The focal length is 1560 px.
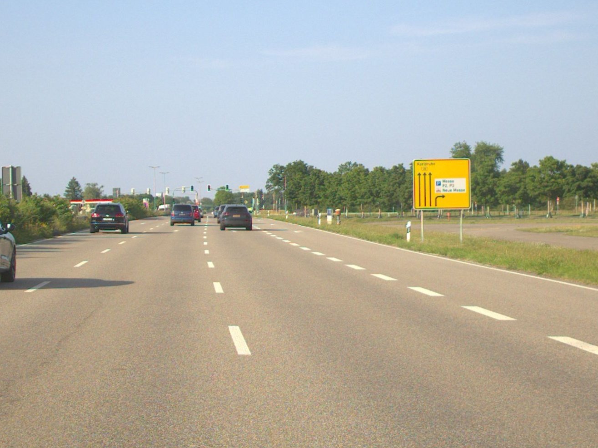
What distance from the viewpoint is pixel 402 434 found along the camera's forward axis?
10702 millimetres

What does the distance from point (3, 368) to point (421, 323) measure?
7.49 m

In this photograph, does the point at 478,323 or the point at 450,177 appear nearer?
the point at 478,323

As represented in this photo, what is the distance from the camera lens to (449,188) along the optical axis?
68561 mm

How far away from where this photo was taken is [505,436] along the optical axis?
1061 cm

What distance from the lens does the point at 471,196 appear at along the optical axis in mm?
68610

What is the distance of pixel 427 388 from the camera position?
528 inches

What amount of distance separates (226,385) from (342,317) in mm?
8596

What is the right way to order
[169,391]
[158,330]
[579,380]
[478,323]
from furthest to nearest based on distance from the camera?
1. [478,323]
2. [158,330]
3. [579,380]
4. [169,391]

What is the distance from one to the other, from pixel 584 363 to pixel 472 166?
53.1 metres

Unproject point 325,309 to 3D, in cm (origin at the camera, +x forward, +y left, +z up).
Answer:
(2368, -40, -130)

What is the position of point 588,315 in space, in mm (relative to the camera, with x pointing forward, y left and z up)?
(22883, -4235, -1340)

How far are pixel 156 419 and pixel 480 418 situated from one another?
240 centimetres

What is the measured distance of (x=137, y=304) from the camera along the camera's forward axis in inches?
953

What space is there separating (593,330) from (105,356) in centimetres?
699

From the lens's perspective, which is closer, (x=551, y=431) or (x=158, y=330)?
(x=551, y=431)

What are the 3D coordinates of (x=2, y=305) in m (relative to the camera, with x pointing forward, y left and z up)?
(23.84, 4.55, -1.24)

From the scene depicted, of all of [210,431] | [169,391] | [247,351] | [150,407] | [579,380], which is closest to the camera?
[210,431]

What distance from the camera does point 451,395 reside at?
42.7ft

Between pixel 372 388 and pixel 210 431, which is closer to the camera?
pixel 210 431

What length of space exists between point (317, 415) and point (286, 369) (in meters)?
3.26

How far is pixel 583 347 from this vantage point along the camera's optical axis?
691 inches

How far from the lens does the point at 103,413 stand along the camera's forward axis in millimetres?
11443
